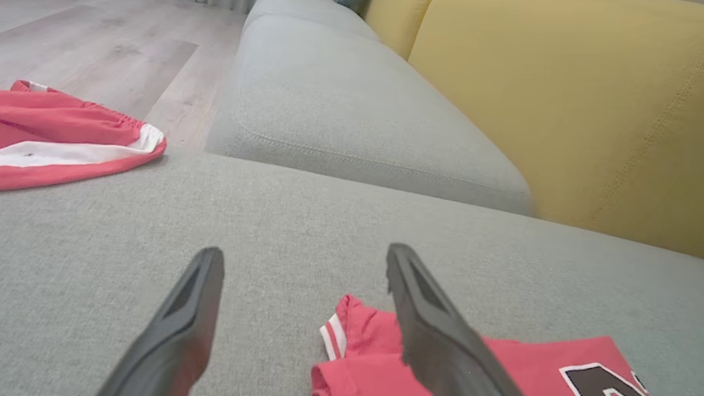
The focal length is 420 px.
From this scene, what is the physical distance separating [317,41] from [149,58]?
3.448 feet

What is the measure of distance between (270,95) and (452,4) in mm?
929

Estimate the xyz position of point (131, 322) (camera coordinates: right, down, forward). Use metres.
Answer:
(-0.125, 0.071, 0.218)

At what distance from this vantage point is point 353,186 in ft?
1.54

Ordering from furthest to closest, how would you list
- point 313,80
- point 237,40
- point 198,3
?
point 198,3
point 237,40
point 313,80

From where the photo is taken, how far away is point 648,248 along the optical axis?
23.42 inches

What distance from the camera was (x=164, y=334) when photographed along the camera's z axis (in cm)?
7.1

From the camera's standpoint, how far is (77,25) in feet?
6.33

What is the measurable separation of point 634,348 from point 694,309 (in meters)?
0.15

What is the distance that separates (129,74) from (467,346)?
6.003 feet

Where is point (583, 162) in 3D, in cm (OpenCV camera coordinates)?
(38.3, -5.9, 73.8)

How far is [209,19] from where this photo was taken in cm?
290.3

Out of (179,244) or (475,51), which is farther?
(475,51)

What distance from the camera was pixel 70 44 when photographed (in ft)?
5.49

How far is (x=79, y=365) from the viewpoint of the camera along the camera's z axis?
0.19 m

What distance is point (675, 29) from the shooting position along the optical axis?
66.5 centimetres

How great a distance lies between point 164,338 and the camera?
0.07 meters

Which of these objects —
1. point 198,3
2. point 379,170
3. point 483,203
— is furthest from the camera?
point 198,3

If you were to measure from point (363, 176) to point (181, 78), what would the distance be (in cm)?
135.9

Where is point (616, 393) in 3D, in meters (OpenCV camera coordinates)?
(0.149, 0.111, 0.241)

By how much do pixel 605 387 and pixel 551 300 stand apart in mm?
123

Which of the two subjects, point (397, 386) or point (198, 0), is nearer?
point (397, 386)

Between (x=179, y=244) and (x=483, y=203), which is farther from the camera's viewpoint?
(x=483, y=203)
